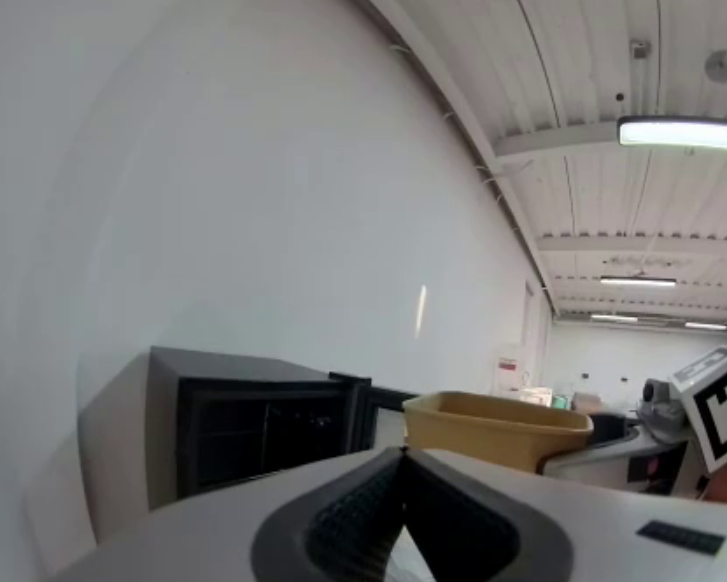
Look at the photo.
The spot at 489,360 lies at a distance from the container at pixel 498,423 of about 8.3 feet.
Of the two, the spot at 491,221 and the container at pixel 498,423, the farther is the spot at 491,221.
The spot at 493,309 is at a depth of 7.8 feet.
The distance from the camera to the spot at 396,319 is 4.2 feet.
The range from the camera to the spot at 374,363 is 3.8 feet.
